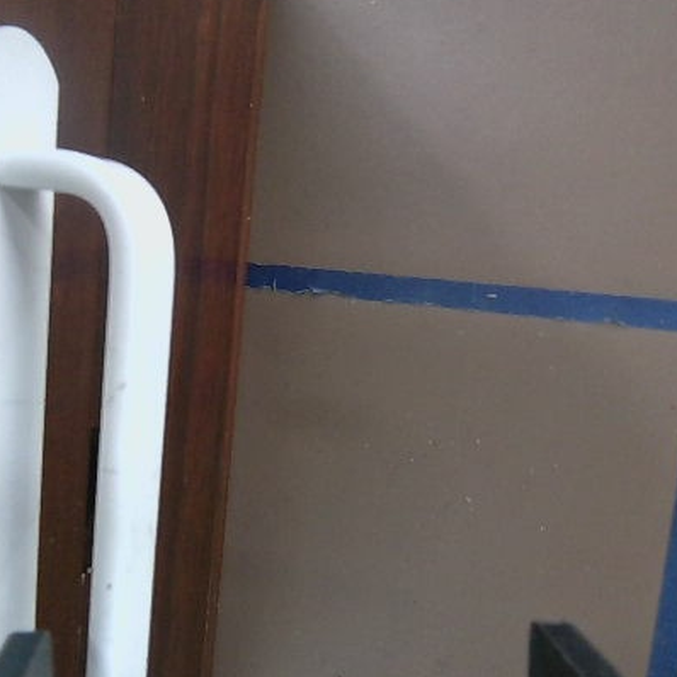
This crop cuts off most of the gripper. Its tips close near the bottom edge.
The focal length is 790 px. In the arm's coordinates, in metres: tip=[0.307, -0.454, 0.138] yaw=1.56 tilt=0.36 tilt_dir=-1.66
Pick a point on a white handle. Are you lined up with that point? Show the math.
White handle: pixel (9, 160)
Where the gripper would land: (392, 490)
Offset right in the picture ≈ -0.043 m
Offset up in the picture ≈ 0.096 m
Picture right, in the arm's axes = (cos(yaw), sin(yaw)) = (cos(1.56), sin(1.56)) = (0.011, 1.000)
Picture up, in the arm's axes = (-sin(yaw), cos(yaw)) = (-1.000, 0.011)
Move = offset right × picture right + offset up × picture up = -0.043 × (0.011, 1.000) + 0.096 × (-1.000, 0.011) = (-0.096, -0.042) m
Target = tip + move = (0.307, -0.454) + (-0.096, -0.042) = (0.211, -0.496) m
Length of the move = √((-0.096)² + (-0.042)²) = 0.105 m
Lined up (within 0.02 m)? 0.105 ≥ 0.02, so no
